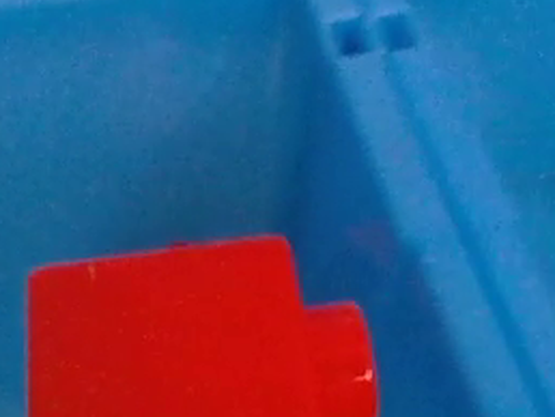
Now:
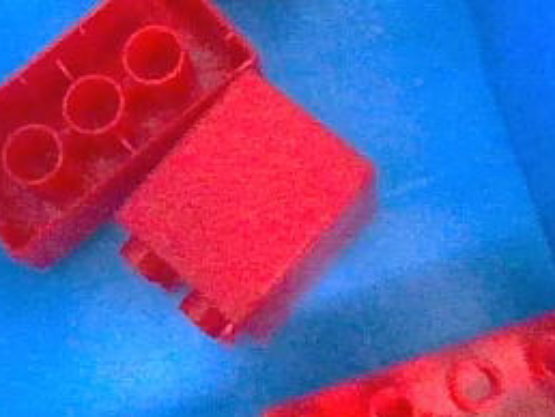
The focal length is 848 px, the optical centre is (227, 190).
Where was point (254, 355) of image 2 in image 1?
out of view
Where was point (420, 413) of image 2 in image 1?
out of view
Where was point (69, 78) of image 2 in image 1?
out of view
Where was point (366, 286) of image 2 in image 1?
out of view
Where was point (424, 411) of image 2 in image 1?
out of view
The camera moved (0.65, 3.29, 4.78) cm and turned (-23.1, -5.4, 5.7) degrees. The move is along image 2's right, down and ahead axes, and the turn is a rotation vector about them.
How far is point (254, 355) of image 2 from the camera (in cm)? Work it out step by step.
In image 1: out of view, so can't triangulate
Estimated depth ≈ 18.2 cm
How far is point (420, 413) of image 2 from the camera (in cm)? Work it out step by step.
In image 1: out of view, so can't triangulate
Estimated depth ≈ 15.6 cm
